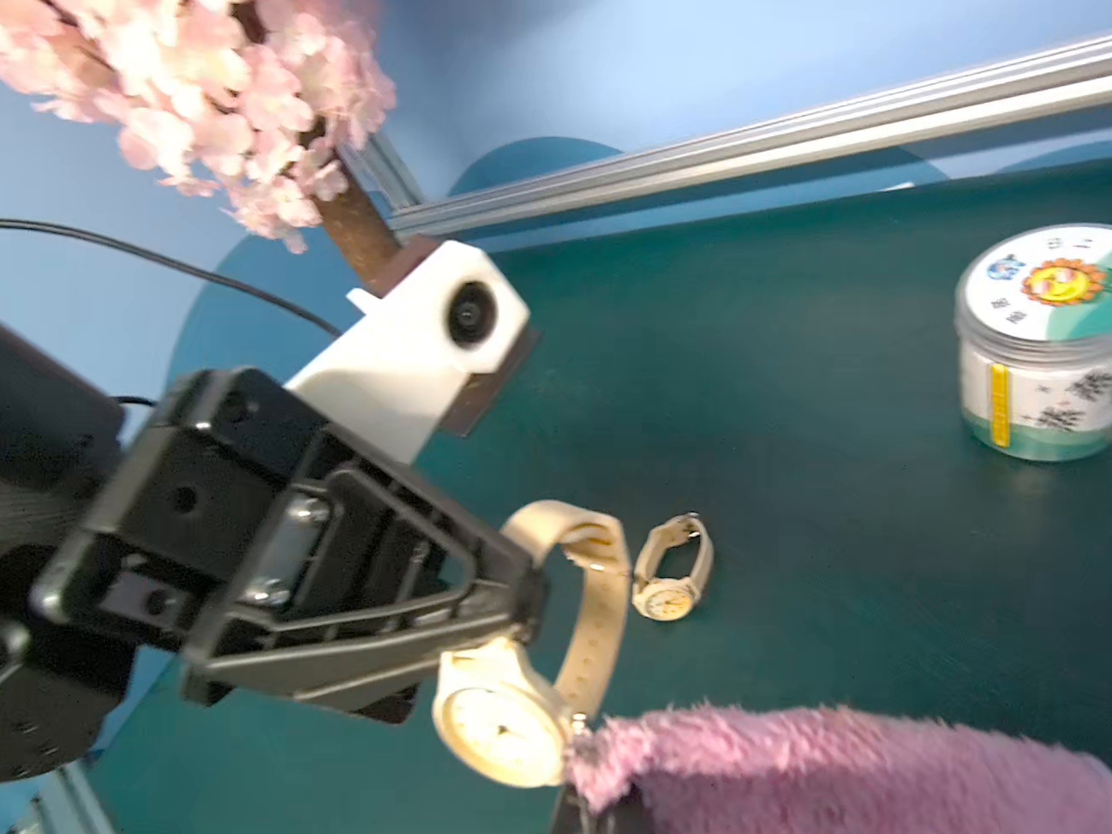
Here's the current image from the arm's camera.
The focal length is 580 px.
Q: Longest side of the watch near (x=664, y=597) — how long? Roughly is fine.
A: 3in
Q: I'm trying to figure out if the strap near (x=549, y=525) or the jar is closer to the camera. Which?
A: The strap
